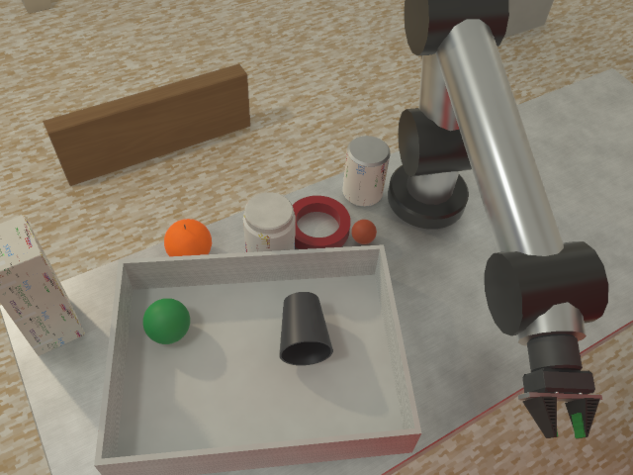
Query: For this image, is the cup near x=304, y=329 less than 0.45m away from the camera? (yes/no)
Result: No.
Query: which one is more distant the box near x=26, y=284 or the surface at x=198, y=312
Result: surface at x=198, y=312
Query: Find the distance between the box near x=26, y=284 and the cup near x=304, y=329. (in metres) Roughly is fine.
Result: 0.36
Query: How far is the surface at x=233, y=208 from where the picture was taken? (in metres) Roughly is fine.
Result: 2.16
